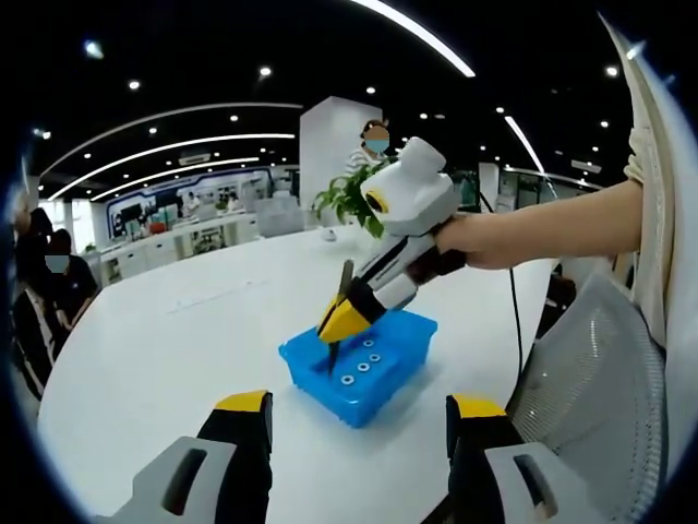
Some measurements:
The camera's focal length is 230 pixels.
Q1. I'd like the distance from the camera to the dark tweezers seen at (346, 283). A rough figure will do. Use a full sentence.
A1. The dark tweezers seen at (346, 283) sits 21 cm from the camera.

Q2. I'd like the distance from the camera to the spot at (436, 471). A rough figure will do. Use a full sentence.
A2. The spot at (436, 471) sits 15 cm from the camera.

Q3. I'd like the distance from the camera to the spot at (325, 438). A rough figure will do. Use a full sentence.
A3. The spot at (325, 438) sits 19 cm from the camera.

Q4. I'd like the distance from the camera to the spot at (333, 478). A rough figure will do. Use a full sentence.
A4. The spot at (333, 478) sits 15 cm from the camera.

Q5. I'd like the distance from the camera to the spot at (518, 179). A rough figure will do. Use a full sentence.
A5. The spot at (518, 179) sits 402 cm from the camera.

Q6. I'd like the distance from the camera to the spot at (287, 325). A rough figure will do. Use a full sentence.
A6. The spot at (287, 325) sits 38 cm from the camera.

